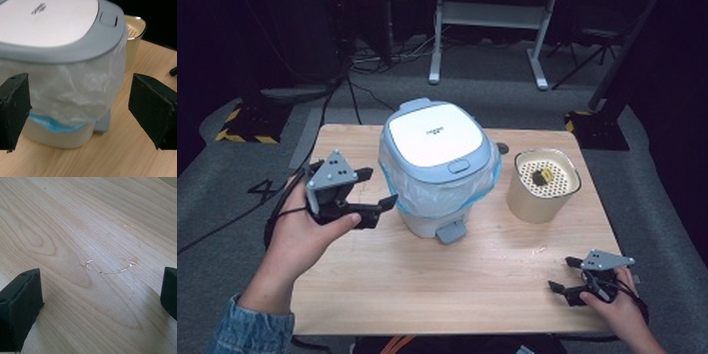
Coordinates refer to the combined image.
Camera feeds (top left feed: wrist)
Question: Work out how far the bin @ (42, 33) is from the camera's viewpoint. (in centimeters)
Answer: I'd estimate 17.1 centimeters.

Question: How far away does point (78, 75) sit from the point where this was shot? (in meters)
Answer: Around 0.165 meters.

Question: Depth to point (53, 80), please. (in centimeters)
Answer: Estimated at 16.6 centimeters.

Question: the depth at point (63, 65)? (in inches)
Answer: Maybe 6.1 inches.

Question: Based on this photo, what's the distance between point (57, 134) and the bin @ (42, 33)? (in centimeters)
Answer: Approximately 18.8 centimeters.

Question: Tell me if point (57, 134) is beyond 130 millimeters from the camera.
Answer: yep

